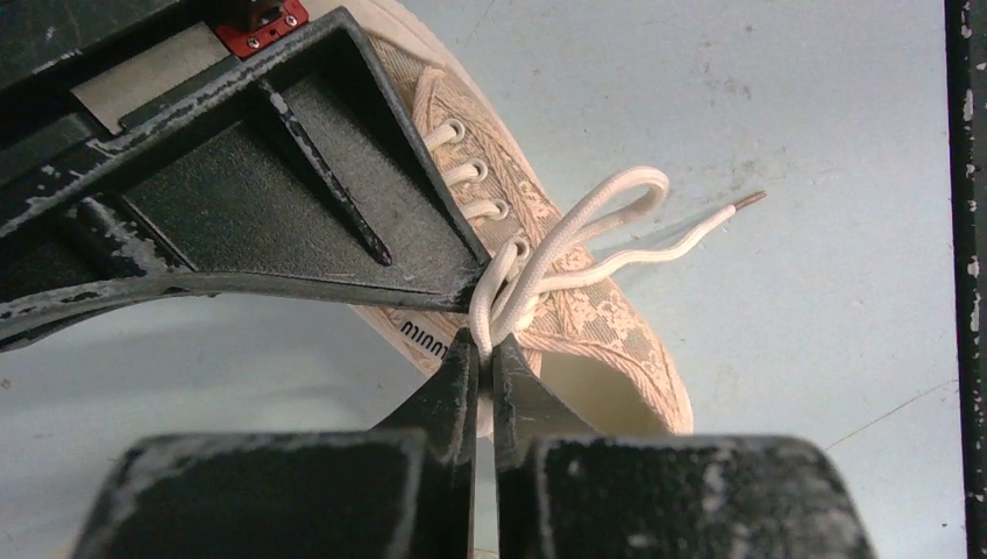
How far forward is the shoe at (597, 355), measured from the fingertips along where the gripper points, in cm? Approximately 0.6 centimeters.
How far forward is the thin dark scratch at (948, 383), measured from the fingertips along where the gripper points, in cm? Approximately 4.0 centimeters.
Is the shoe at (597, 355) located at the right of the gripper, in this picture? Yes
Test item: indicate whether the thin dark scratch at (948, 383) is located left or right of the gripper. Hmm, right.
